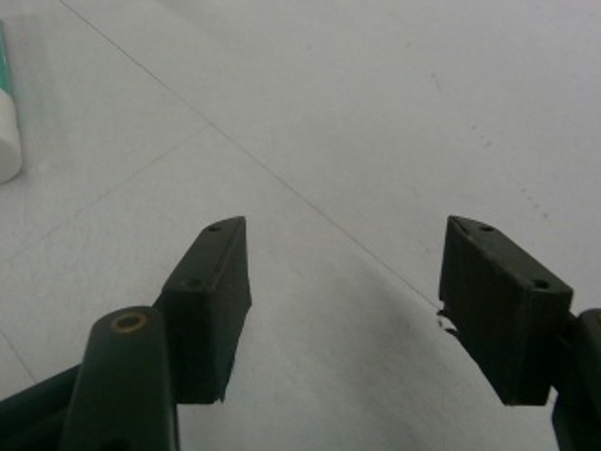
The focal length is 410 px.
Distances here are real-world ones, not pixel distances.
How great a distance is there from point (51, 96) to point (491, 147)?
0.570 ft

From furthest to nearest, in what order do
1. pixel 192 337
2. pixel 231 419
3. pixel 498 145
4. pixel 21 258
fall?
pixel 498 145
pixel 21 258
pixel 231 419
pixel 192 337

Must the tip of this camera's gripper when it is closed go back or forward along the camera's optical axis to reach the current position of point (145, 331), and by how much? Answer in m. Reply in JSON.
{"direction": "back", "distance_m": 0.048}

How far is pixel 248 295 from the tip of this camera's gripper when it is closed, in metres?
0.030

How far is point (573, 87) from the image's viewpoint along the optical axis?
0.178 metres

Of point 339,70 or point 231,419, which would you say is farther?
point 339,70

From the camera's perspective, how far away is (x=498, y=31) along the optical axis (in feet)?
0.643

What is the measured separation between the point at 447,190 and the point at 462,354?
0.191 ft

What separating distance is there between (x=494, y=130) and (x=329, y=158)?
0.230 feet

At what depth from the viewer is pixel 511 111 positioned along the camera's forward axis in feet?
0.553

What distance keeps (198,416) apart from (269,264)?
0.047m

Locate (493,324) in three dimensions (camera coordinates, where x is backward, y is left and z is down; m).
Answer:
(-0.076, -0.036, 0.019)

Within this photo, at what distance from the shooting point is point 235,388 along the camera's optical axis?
11.1 centimetres

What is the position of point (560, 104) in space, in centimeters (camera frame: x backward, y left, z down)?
(-17.2, -11.2, -5.2)

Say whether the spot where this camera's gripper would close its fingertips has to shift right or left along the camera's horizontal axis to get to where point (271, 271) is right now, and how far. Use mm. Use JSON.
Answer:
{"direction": "left", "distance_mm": 20}

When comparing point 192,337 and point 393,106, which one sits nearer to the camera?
point 192,337

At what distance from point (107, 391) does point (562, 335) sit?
2.77 inches

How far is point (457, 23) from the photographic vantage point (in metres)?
0.197

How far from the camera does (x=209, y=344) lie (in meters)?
0.069

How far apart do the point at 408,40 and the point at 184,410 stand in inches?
6.97

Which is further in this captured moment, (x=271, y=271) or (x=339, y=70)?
(x=339, y=70)

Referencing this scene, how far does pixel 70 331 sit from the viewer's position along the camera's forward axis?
0.117 m

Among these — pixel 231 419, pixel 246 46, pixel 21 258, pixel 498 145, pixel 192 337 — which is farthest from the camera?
pixel 246 46

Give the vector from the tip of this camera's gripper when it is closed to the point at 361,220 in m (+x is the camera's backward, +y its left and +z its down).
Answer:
(-0.027, -0.010, -0.008)

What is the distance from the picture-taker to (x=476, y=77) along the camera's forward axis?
0.178m

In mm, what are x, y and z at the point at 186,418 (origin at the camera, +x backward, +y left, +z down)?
(-107, 30, 50)

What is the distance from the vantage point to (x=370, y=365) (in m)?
0.115
